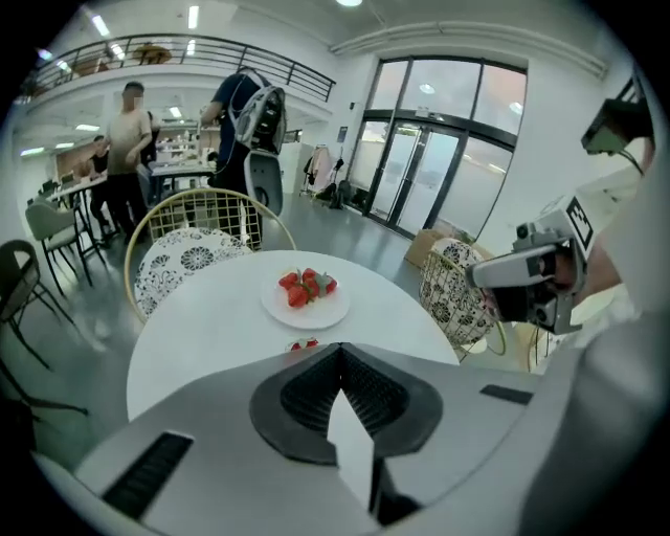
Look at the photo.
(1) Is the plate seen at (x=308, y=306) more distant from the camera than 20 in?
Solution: no
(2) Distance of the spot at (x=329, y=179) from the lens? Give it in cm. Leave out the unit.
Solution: 359.3
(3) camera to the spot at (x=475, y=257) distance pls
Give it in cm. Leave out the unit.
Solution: 36.6
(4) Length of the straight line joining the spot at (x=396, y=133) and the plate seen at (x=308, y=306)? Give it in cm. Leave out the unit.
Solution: 431.6
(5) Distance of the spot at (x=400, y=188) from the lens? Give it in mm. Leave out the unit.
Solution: 3190
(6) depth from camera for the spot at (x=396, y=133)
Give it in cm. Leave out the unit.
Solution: 283.5
